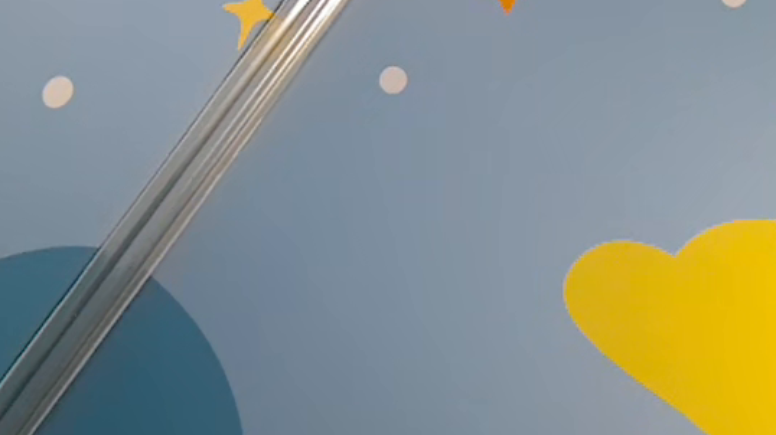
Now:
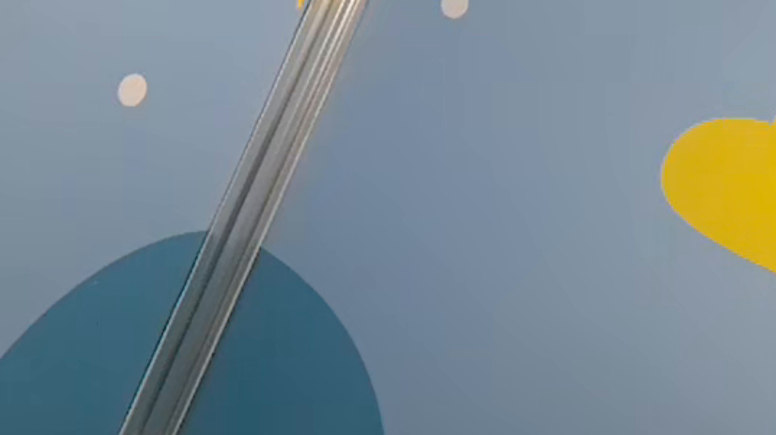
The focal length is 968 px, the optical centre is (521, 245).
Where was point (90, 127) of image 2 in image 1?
[4, 119]
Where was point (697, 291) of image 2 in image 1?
[580, 401]
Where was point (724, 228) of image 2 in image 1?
[615, 346]
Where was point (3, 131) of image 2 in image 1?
out of view
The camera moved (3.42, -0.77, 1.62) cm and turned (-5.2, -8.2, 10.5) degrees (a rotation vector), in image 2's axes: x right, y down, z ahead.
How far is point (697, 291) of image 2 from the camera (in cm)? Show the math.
Same point in image 1: (580, 401)
Lens distortion: small, but non-square pixels can throw off triangulation
Estimated depth ≈ 72.4 cm
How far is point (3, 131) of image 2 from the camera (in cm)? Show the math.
Same point in image 1: out of view, so can't triangulate
Estimated depth ≈ 63.9 cm
